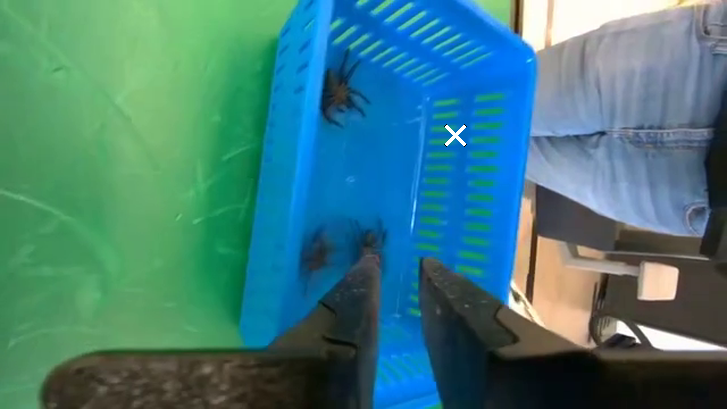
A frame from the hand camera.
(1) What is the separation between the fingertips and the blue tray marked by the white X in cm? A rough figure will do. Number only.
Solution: 9
